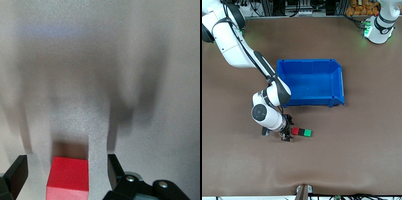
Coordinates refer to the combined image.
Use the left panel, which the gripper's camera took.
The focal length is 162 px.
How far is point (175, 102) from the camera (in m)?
0.136
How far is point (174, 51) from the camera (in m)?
0.119
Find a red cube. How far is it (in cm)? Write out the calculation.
Pixel: (69, 180)
Edges: (48, 178), (88, 178)
Size in the image = 88 - 48 = 40 px
Physical size ≈ 3.5 cm
Depth = focal length · physical size / size in the image = 162 · 3.5 / 40 = 14.2 cm
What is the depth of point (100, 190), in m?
0.183
